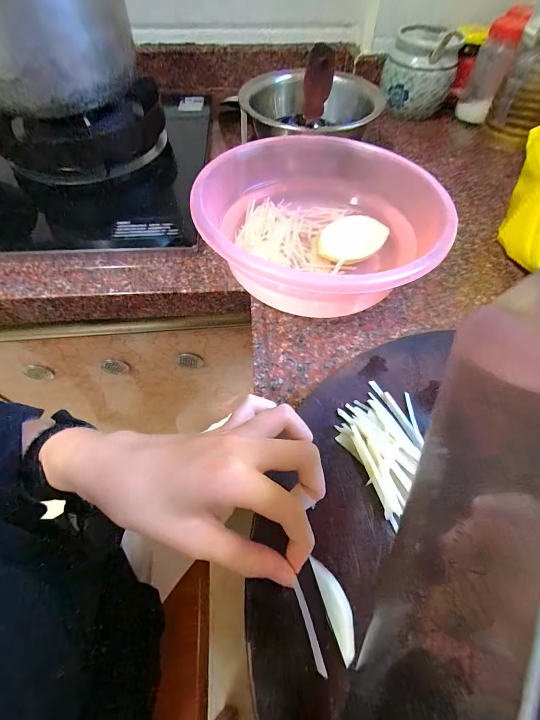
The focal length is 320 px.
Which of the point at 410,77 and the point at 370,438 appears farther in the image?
the point at 410,77

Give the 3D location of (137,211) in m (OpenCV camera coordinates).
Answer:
(-0.211, -0.237, 0.513)

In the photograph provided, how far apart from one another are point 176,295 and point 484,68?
2.097 ft

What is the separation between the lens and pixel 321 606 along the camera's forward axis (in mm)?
168

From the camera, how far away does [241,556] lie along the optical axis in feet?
0.544

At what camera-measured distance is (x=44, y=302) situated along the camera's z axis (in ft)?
1.132

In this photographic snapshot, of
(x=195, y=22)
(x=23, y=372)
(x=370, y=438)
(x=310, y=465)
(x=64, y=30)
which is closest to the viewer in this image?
(x=310, y=465)

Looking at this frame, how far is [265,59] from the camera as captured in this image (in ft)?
1.982

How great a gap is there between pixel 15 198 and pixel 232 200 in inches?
16.08

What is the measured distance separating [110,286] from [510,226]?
1.473 feet

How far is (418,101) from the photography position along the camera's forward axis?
544 mm

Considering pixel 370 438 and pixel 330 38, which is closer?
pixel 370 438

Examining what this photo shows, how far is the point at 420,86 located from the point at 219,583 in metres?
1.102

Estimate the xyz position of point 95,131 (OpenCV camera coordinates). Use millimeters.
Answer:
(-222, -289, 409)

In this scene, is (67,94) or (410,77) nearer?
(67,94)

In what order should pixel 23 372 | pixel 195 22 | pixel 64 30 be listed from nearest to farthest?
pixel 64 30 → pixel 23 372 → pixel 195 22

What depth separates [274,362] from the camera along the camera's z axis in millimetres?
302

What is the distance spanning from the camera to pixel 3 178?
50.2cm

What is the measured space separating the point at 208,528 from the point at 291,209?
338 millimetres

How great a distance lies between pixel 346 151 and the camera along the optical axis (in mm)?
357

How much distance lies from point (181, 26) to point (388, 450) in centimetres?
79.6

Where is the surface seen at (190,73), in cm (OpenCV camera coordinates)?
(-15.2, -55.1, 61.9)

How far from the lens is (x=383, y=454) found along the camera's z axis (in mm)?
201
